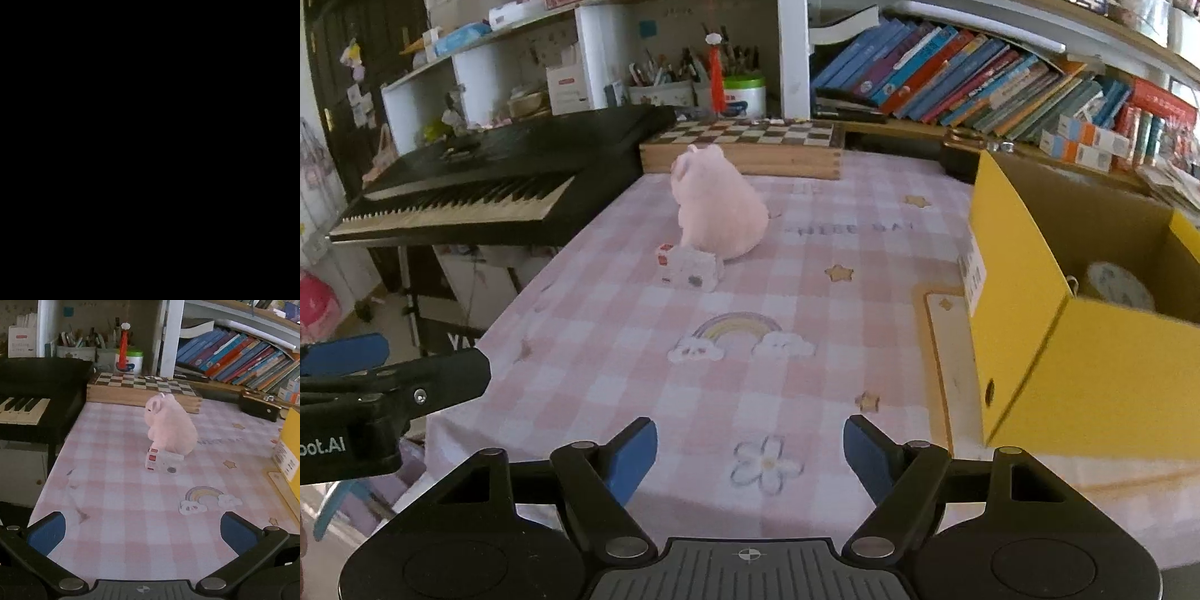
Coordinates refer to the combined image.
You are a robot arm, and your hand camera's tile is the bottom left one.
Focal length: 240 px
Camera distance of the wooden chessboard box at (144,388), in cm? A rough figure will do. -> 58
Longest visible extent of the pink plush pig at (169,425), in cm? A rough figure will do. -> 11
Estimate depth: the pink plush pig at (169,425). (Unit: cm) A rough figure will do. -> 38
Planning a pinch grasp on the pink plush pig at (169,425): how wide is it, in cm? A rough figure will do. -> 8
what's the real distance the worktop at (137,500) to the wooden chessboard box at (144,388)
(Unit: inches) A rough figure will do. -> 14
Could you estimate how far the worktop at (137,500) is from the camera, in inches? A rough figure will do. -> 13
